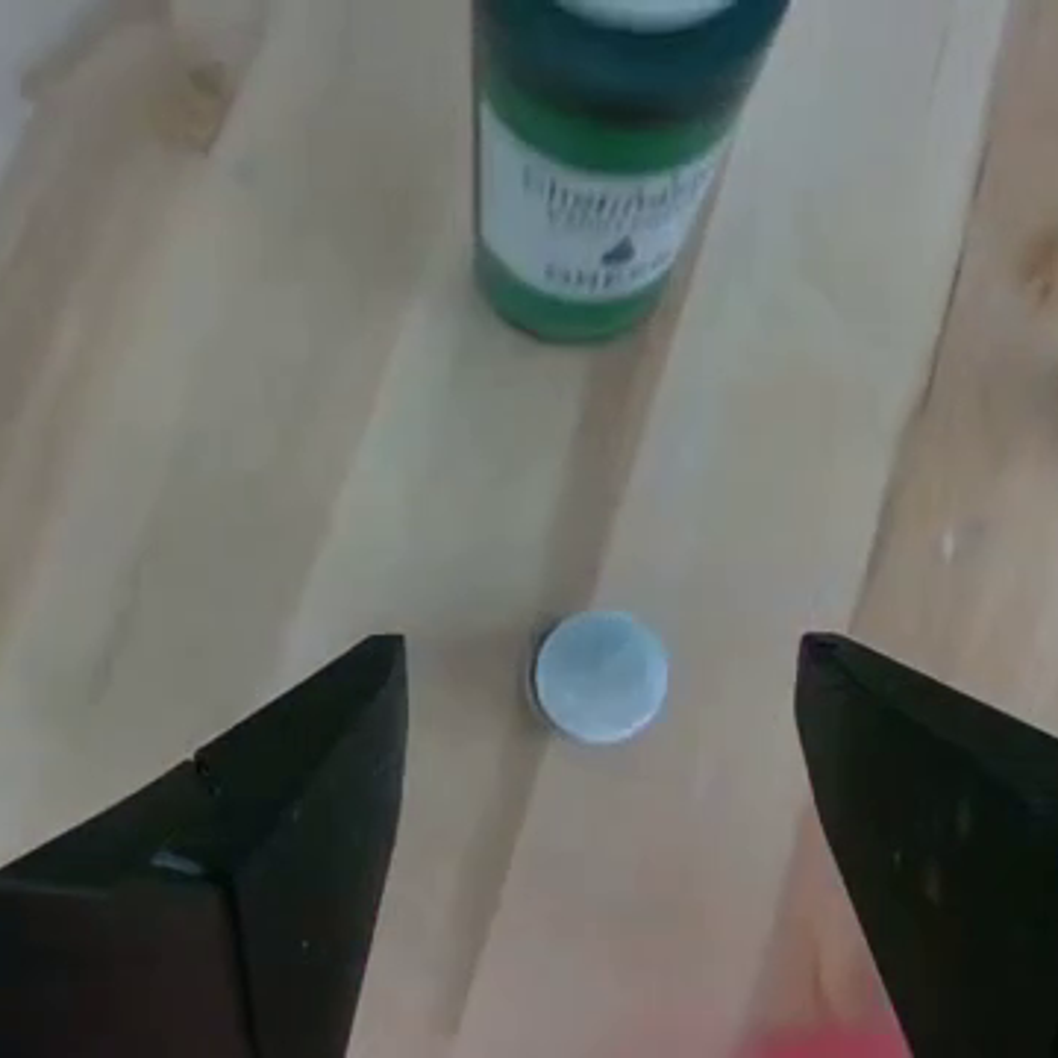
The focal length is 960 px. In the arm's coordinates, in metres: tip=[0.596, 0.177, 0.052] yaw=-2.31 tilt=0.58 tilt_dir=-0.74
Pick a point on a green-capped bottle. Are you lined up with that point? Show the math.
Green-capped bottle: pixel (612, 77)
Spot straight below the gripper: (616, 698)
Error right in the picture ≈ -0.003 m
Error up in the picture ≈ 0.061 m
Picture right, in the arm's axes = (cos(yaw), sin(yaw)) = (cos(-2.31), sin(-2.31)) = (-0.674, -0.739)
Picture up, in the arm's axes = (-sin(yaw), cos(yaw)) = (0.739, -0.674)
Move = error right × picture right + error up × picture up = -0.003 × (-0.674, -0.739) + 0.061 × (0.739, -0.674) = (0.047, -0.039) m
Target = tip + move = (0.596, 0.177) + (0.047, -0.039) = (0.643, 0.138) m
Length of the move = √(0.047² + (-0.039)²) = 0.061 m
Lined up (within 0.02 m)? 0.061 ≥ 0.02, so no
